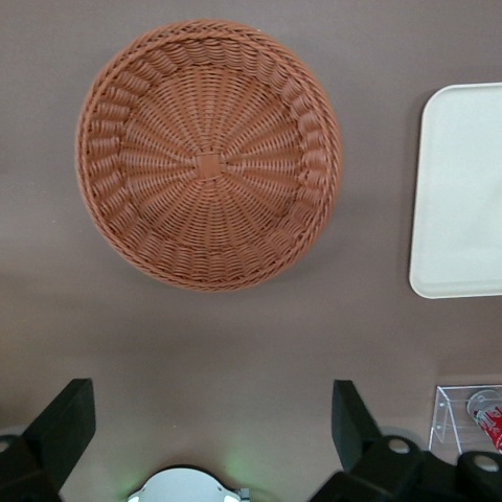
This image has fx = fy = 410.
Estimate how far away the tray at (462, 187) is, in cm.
52.3
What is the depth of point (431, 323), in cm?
56.4
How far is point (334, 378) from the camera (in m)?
0.596
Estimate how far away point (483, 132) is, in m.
0.479
